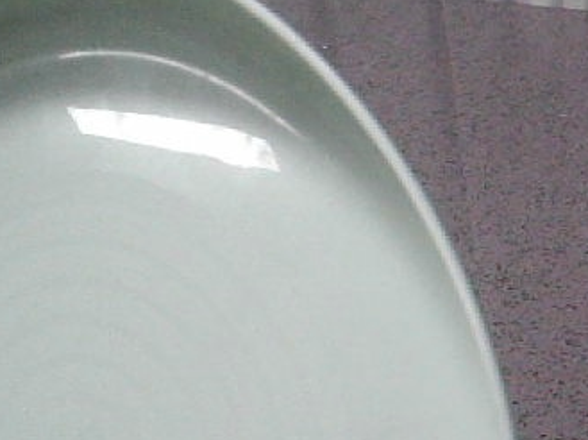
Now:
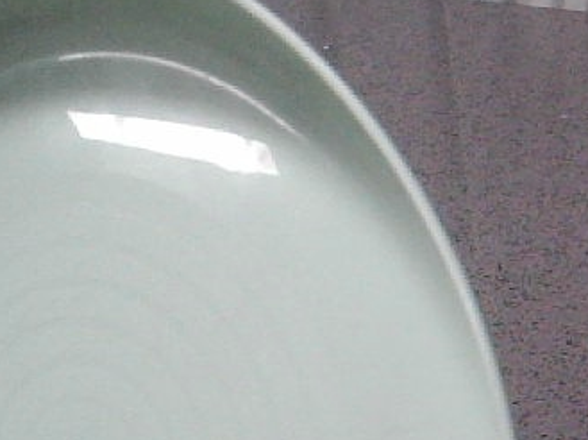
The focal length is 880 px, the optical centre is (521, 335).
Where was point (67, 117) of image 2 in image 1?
[67, 114]
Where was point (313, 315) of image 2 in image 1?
[309, 316]
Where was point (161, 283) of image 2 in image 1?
[156, 283]
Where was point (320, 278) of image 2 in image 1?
[316, 278]
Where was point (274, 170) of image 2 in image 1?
[274, 168]
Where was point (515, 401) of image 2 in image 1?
[515, 401]
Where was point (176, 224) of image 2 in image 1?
[171, 224]
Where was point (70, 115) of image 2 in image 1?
[71, 112]
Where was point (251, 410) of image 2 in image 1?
[246, 411]
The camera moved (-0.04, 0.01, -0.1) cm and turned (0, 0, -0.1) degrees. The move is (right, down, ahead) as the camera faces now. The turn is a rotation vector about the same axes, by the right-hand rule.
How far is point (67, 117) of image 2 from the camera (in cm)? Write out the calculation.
In image 1: (67, 114)
Lens distortion: small
Corrected for the turn = (67, 114) rotated by (0, 0, 0.1) degrees = (67, 113)
Parallax in y = 113 - 117 = -4 px, too small to triangulate
Depth ≈ 14.9 cm
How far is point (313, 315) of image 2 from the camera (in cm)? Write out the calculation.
In image 1: (309, 316)
Lens distortion: small
Corrected for the turn = (309, 316) rotated by (0, 0, 0.1) degrees = (309, 316)
Parallax in x = 309 - 313 = -4 px, too small to triangulate
Depth ≈ 13.8 cm
